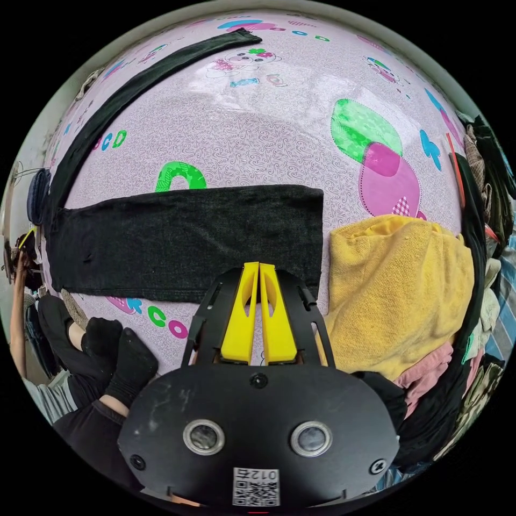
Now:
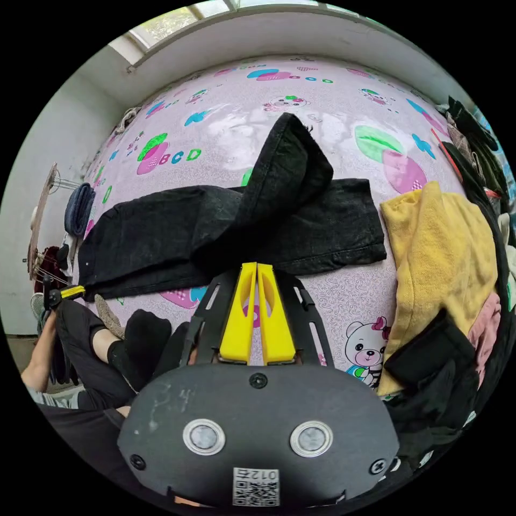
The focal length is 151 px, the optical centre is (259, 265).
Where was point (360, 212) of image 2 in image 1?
[297, 242]
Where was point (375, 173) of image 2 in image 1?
[344, 178]
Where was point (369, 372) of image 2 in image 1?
hidden
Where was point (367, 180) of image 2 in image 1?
[322, 195]
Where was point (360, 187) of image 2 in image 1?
[308, 203]
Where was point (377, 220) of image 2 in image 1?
[317, 256]
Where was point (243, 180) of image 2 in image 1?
[159, 180]
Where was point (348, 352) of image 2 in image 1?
hidden
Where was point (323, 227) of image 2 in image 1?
[242, 257]
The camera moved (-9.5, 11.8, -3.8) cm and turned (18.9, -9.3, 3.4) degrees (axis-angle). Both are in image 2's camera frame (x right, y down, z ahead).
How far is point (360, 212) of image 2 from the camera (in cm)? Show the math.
In image 1: (297, 242)
Lens distortion: too large to triangulate
Depth ≈ 21.6 cm
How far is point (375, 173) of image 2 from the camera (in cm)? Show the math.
In image 1: (344, 178)
Lens distortion: too large to triangulate
Depth ≈ 22.0 cm
